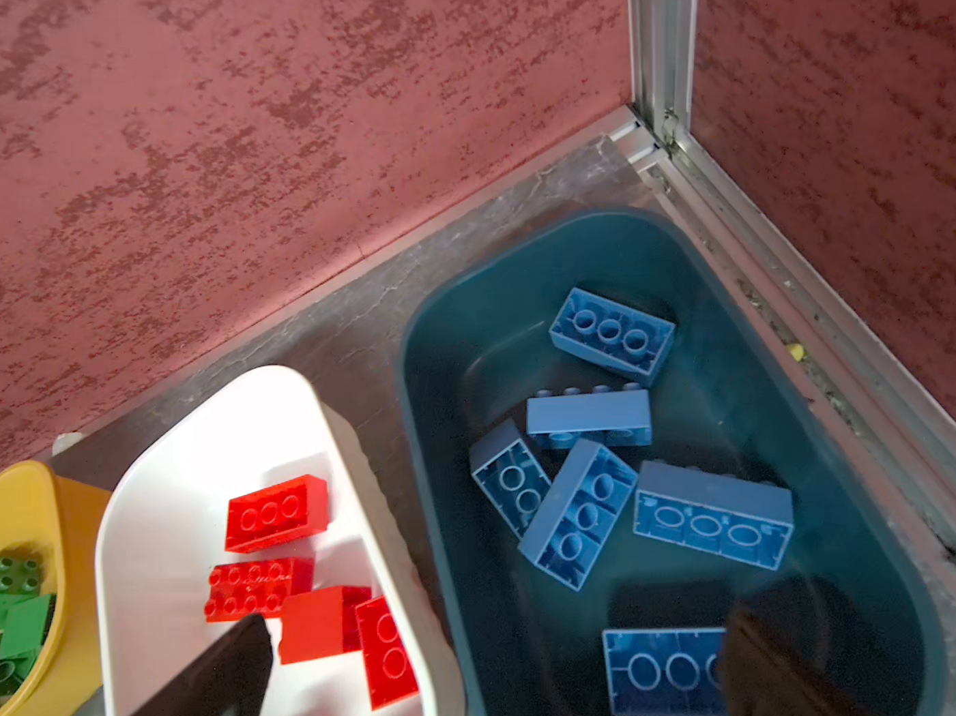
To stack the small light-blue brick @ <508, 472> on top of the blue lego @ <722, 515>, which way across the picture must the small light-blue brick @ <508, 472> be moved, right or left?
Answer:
right
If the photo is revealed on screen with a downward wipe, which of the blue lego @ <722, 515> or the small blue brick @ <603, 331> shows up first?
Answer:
the small blue brick
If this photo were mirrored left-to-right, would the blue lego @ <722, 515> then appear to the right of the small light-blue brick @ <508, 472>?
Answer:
no
